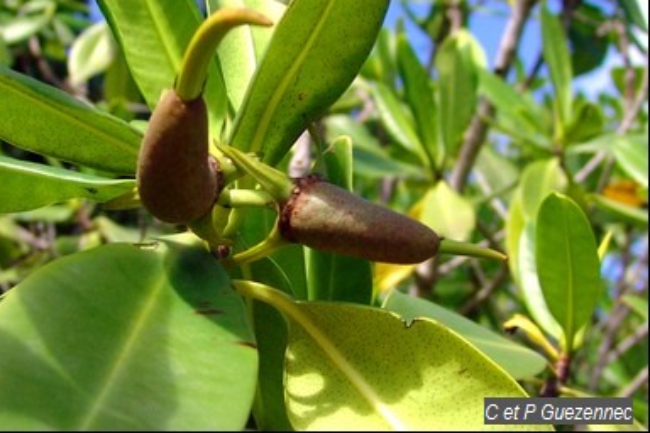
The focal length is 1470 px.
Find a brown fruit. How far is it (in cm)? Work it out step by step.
Pixel: (352, 225)
Opposite edges: (283, 205), (437, 251)
Apparent span = √((437 - 283)² + (251 - 205)²) = 161 px
Actual span ≈ 3.0 cm
Distance from the camera = focal length × actual span / apparent span = 1470 × 3.0 / 161 = 27.4 cm
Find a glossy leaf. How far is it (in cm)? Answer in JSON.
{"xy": [320, 39], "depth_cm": 29.9}
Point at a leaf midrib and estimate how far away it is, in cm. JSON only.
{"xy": [5, 85], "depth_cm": 28.9}
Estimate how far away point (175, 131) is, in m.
0.262
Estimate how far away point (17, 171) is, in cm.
30.6
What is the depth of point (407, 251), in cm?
27.6
